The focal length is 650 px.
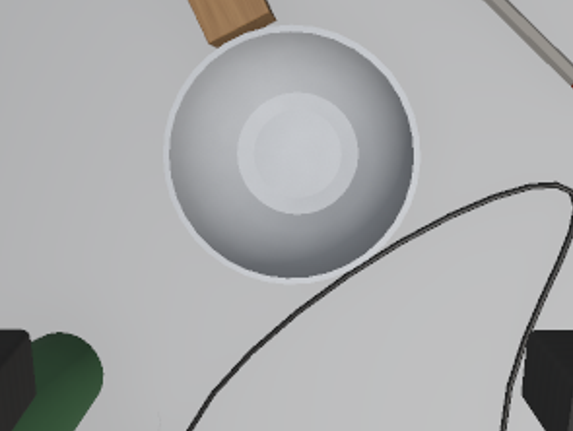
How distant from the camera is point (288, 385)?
0.371 m

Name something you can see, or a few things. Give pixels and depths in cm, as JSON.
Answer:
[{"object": "bowl", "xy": [292, 154], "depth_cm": 34.9}, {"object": "pencil", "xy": [519, 22], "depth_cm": 32.4}]

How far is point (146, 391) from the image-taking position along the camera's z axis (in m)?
0.381

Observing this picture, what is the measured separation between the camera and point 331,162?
347 mm

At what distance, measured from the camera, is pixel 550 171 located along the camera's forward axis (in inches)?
13.37

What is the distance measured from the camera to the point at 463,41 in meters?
0.335

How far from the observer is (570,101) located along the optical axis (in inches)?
13.15

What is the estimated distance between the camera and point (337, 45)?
303 mm

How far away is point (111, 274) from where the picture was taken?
374 mm
